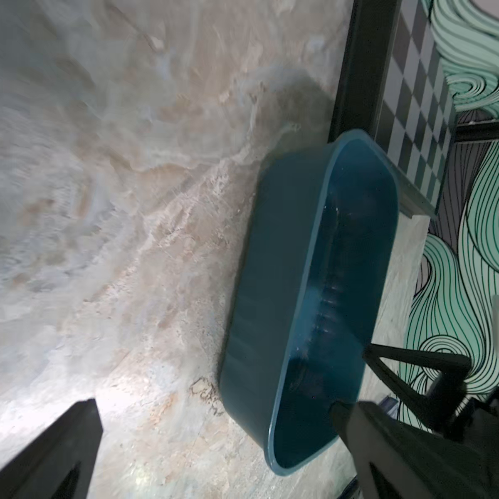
> Please report the left/right offset of the dark teal storage box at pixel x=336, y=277 from the gripper. [cm] Roughly is fine.
Right 13 cm
> What forward distance along the approach axis separates the fingertips from the dark teal storage box (cm)? Roughly is fine.
About 21 cm
